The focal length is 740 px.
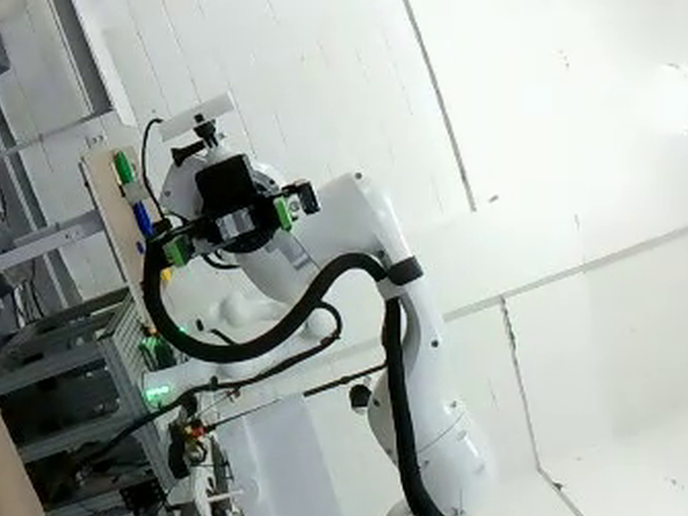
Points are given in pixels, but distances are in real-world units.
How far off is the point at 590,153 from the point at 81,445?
2.833 metres

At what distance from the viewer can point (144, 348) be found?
228.7cm

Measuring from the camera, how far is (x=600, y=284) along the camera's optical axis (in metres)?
3.769

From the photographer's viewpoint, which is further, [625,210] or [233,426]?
[625,210]

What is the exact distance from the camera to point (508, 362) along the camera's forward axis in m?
3.740

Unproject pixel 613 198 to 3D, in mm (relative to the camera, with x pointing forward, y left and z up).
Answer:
(3737, -1408, 335)

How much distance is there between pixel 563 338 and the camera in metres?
3.768

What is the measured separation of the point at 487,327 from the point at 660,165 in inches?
50.99

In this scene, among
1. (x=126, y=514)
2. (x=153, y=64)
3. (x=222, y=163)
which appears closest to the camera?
(x=222, y=163)

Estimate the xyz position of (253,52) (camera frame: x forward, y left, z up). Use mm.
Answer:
(3519, 409, 1002)

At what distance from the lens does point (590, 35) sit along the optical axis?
3.660 meters

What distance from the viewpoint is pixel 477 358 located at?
3.727m

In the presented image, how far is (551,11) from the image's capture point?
363.2 centimetres

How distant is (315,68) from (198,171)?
297.2 cm

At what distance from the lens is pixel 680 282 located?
3817 millimetres

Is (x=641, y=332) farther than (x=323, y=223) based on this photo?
Yes

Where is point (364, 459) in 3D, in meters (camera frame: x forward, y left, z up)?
(3.708, -0.121, -1.016)

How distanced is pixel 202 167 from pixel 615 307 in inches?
136.81

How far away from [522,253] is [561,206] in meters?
0.321

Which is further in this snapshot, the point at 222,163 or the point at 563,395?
the point at 563,395

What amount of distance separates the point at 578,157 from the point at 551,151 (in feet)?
0.493

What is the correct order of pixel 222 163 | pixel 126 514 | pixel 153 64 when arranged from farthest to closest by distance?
pixel 153 64, pixel 126 514, pixel 222 163

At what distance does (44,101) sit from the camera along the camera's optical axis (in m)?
3.568
